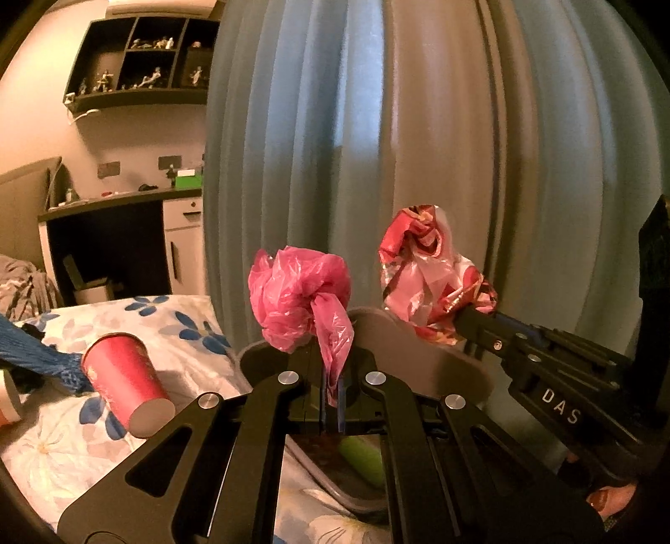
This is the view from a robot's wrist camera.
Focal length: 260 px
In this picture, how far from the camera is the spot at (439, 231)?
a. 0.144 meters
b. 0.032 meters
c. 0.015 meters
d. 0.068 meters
a. 0.144 meters
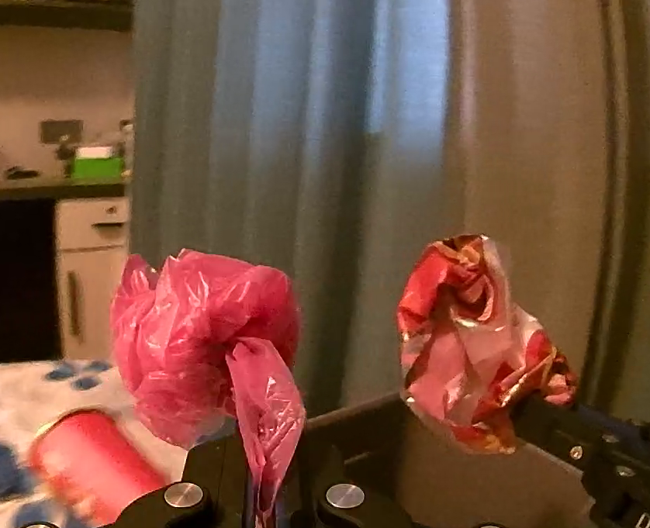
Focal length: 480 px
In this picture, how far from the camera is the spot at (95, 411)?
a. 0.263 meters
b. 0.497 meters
a. 0.263 meters
